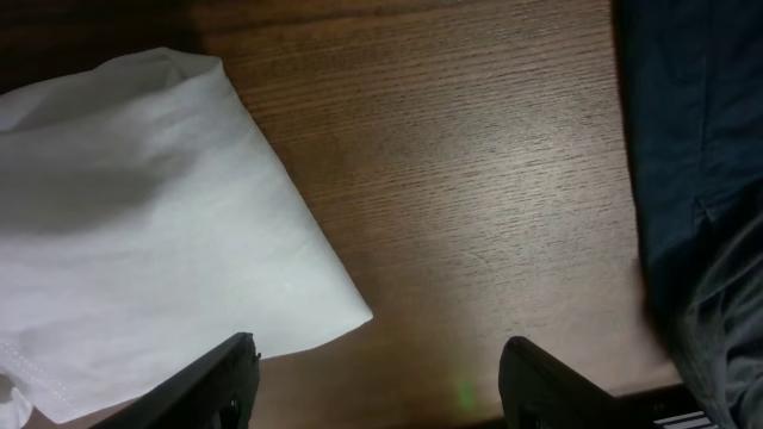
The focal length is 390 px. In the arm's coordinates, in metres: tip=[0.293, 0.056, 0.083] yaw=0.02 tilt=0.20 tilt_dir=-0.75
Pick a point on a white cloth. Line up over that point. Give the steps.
White cloth: at (168, 254)
Where the gripper would land: (349, 179)
Gap right in the picture ≈ -0.086 m
Gap up in the picture ≈ -0.030 m
Picture right, in the arm's axes = (cos(yaw), sin(yaw)) = (cos(0.02), sin(0.02)) = (1.000, 0.020)
Picture up, in the arm's axes = (-sin(yaw), cos(yaw)) = (-0.020, 1.000)
Move = gap right × picture right + gap up × picture up = -0.086 × (1.000, 0.020) + (-0.030) × (-0.020, 1.000) = (-0.085, -0.032) m
Goal = tip + move = (0.293, 0.056) + (-0.085, -0.032) = (0.208, 0.024) m
Distance to move = √((-0.085)² + (-0.032)²) = 0.091 m
Lined up already (within 0.02 m)? 0.091 ≥ 0.02, so no
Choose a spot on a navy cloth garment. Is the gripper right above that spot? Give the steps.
Navy cloth garment: at (689, 39)
Where the gripper would land: (349, 179)
Gap right in the picture ≈ 0.133 m
Gap up in the picture ≈ 0.057 m
Picture right, in the arm's axes = (cos(yaw), sin(yaw)) = (cos(0.02), sin(0.02)) = (1.000, 0.020)
Picture up, in the arm's axes = (-sin(yaw), cos(yaw)) = (-0.020, 1.000)
Move = gap right × picture right + gap up × picture up = 0.133 × (1.000, 0.020) + 0.057 × (-0.020, 1.000) = (0.132, 0.060) m
Goal = tip + move = (0.293, 0.056) + (0.132, 0.060) = (0.425, 0.116) m
Distance to move = √(0.132² + 0.060²) = 0.145 m
Lined up (within 0.02 m)? 0.145 ≥ 0.02, so no
